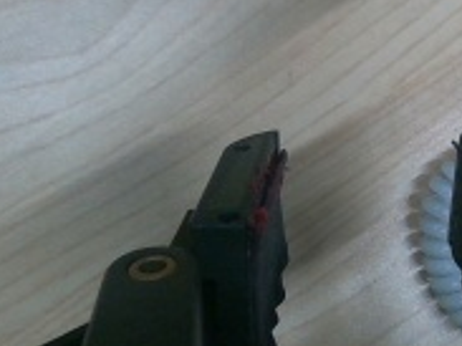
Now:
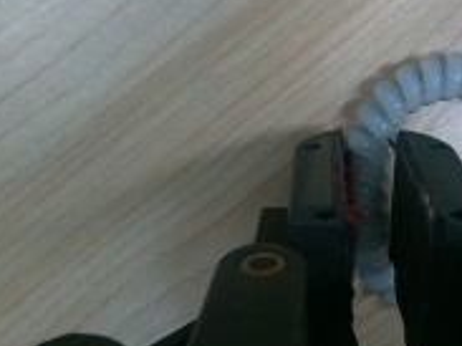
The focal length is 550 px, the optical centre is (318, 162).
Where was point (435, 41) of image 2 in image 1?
out of view
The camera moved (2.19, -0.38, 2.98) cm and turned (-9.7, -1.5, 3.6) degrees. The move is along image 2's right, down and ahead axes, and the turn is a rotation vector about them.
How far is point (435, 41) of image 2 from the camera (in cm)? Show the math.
Same point in image 1: out of view, so can't triangulate
Depth by eye ≈ 10.9 cm
